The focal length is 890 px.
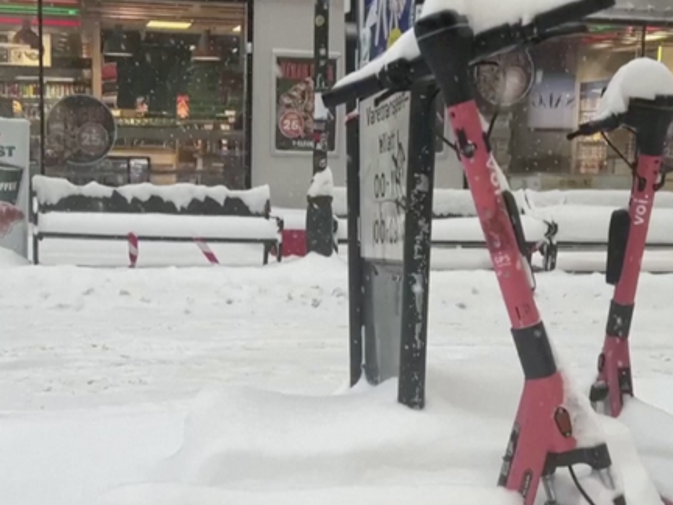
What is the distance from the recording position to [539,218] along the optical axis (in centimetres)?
1145

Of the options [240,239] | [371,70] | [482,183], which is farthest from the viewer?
[240,239]

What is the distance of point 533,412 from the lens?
239 cm

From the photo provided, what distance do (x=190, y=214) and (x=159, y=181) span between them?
371 cm

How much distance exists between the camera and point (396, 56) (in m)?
2.67

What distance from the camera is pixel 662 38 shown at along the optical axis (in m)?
16.9

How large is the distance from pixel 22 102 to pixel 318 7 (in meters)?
6.79

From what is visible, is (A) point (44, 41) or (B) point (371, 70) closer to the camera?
(B) point (371, 70)

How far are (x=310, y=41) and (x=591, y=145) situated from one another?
567cm

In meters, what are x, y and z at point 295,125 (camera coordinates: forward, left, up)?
(15.31, 0.71, 2.19)

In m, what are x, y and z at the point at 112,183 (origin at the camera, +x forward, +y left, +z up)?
(15.00, 3.78, 1.17)

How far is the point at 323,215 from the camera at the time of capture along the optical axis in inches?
431

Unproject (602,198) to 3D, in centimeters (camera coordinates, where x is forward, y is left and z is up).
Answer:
(1342, -402, 81)

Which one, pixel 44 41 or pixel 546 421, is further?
pixel 44 41

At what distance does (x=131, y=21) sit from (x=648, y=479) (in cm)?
1409

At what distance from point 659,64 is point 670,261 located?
10544 millimetres

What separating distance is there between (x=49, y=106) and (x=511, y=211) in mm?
13823

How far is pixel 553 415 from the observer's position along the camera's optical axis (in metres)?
2.36

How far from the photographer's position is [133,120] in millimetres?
15201

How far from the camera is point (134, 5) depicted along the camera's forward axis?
588 inches

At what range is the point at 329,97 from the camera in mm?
2946

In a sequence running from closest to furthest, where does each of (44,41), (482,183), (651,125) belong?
(482,183)
(651,125)
(44,41)

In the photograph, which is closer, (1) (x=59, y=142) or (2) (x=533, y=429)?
(2) (x=533, y=429)
